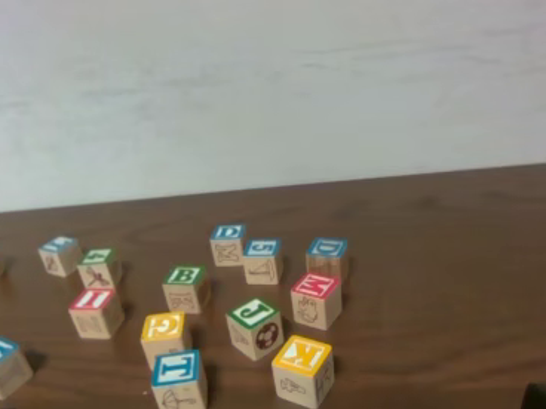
Give your best guess for how wide the yellow block seen at (304,353) is.
approximately 30 millimetres

